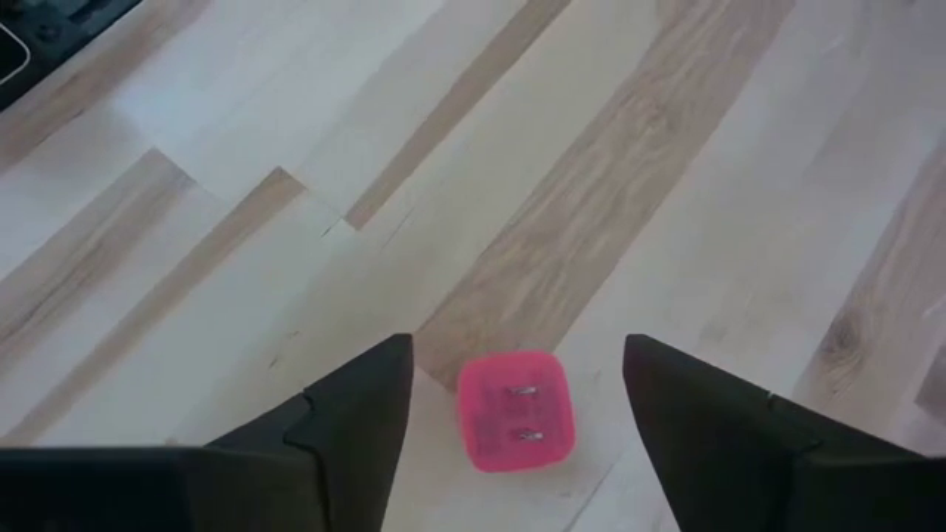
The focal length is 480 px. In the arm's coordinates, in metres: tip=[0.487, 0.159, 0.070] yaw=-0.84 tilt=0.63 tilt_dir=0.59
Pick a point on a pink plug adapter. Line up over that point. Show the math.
Pink plug adapter: at (513, 411)
Where the gripper would land: (495, 362)
Error right in the picture ~ 0.006 m
Error up in the picture ~ -0.015 m
Picture right, in the arm's axes = (cos(yaw), sin(yaw)) = (cos(-0.84), sin(-0.84)) = (0.667, -0.745)
Picture up, in the arm's axes = (-sin(yaw), cos(yaw)) = (0.745, 0.667)
Move = error right * picture right + error up * picture up = 0.006 * (0.667, -0.745) + (-0.015) * (0.745, 0.667) = (-0.007, -0.014) m
Goal = tip + move = (0.487, 0.159) + (-0.007, -0.014) = (0.480, 0.145) m
Length of the move = sqrt((-0.007)**2 + (-0.014)**2) = 0.016 m
Lined up to begin with (within 0.02 m)? 0.016 < 0.02, so yes
